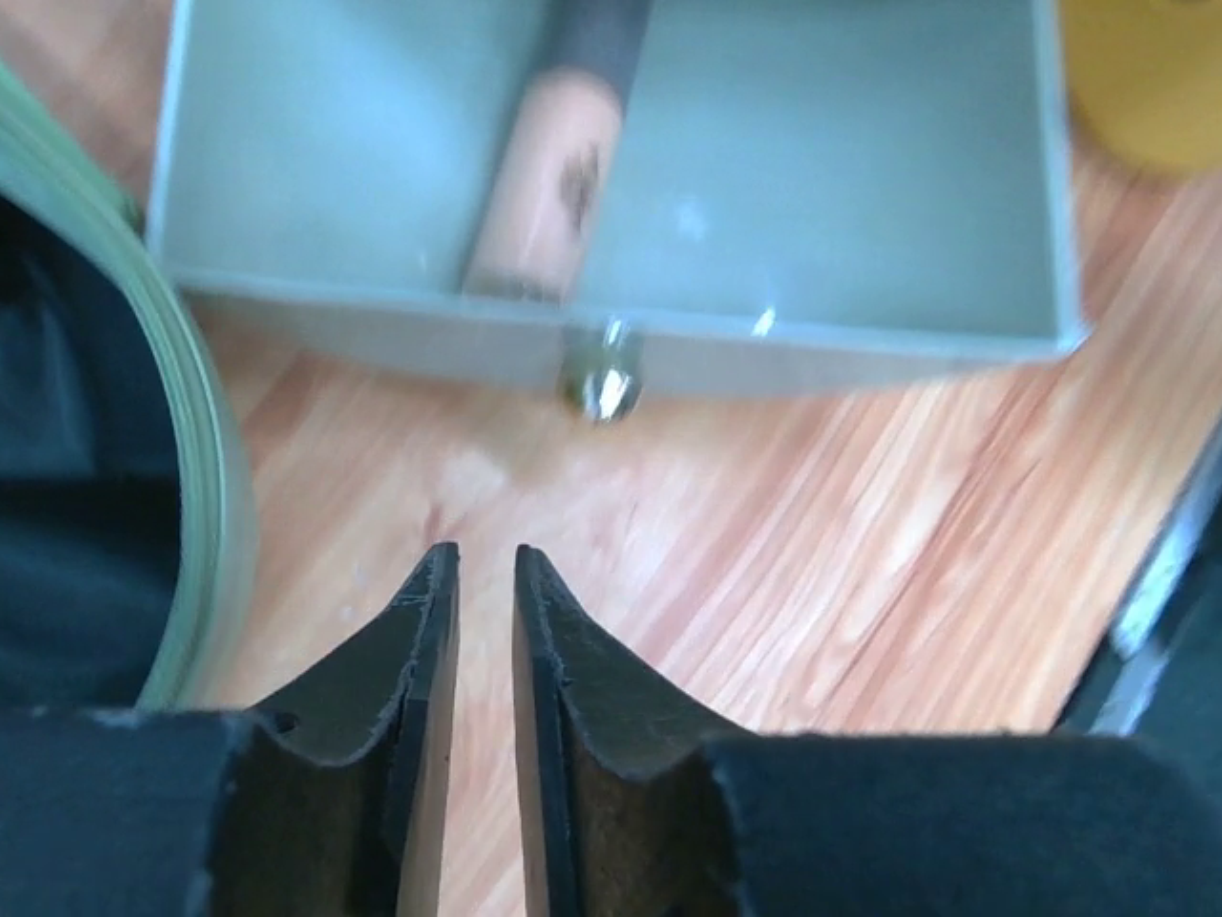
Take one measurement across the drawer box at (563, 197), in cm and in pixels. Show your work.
Real span ≈ 21.6 cm
Edge pixels: (151, 197), (1068, 197)
Span in the image = 1068 - 151 = 917 px
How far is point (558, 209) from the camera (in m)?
0.240
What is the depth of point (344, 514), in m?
0.259
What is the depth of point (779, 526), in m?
0.275
